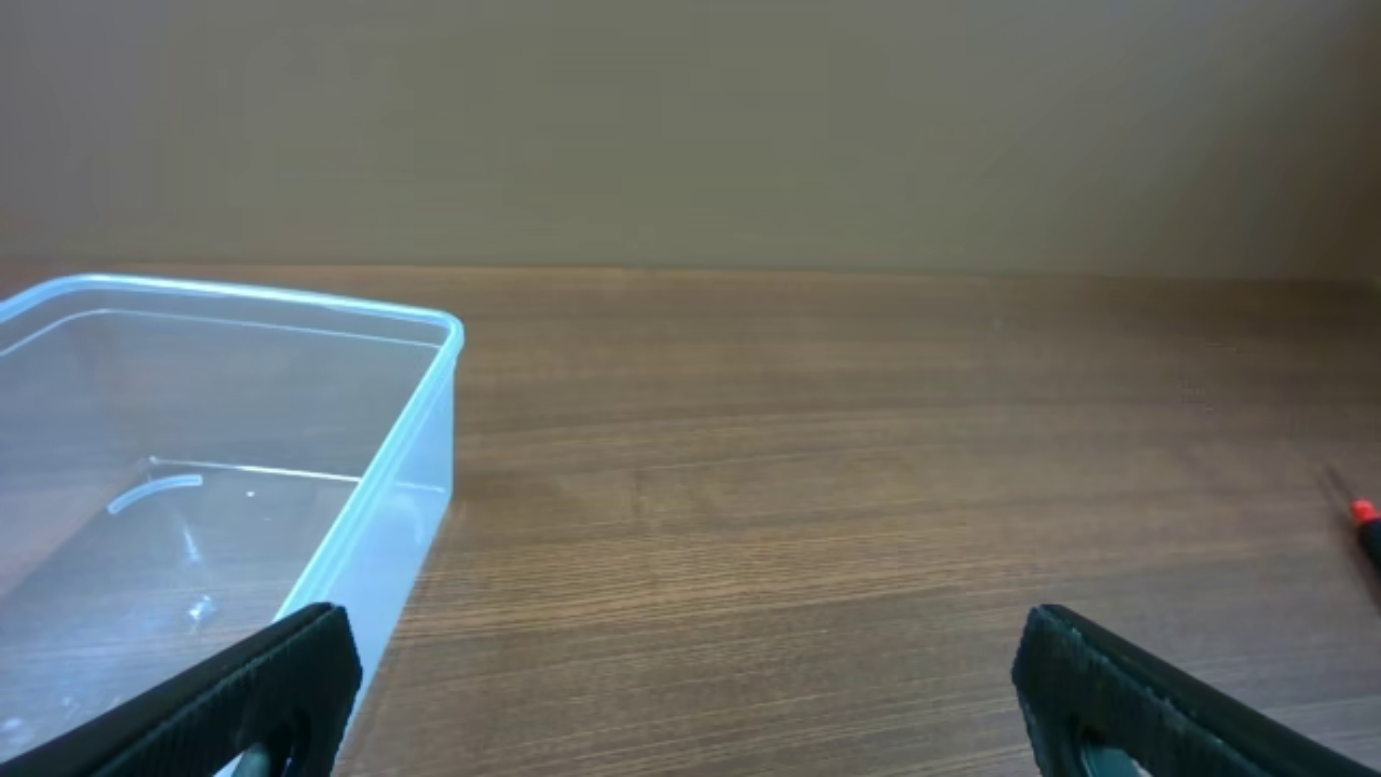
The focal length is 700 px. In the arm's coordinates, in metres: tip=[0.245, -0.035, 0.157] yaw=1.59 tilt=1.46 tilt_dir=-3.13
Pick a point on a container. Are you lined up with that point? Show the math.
Container: at (227, 430)
Going straight down, the gripper lands: below the image
Gap right in the image ~ -0.217 m
Gap up in the image ~ 0.218 m
Image right, in the arm's axes = (cos(yaw), sin(yaw)) = (cos(1.59), sin(1.59)) = (-0.019, 1.000)
Image up, in the arm's axes = (-sin(yaw), cos(yaw)) = (-1.000, -0.019)
Move = gap right * image right + gap up * image up = -0.217 * (-0.019, 1.000) + 0.218 * (-1.000, -0.019) = (-0.214, -0.221) m
Target = tip + move = (0.245, -0.035) + (-0.214, -0.221) = (0.031, -0.256) m
Distance to move = sqrt((-0.214)**2 + (-0.221)**2) = 0.308 m
Lined up (within 0.02 m)? 0.308 >= 0.02, so no
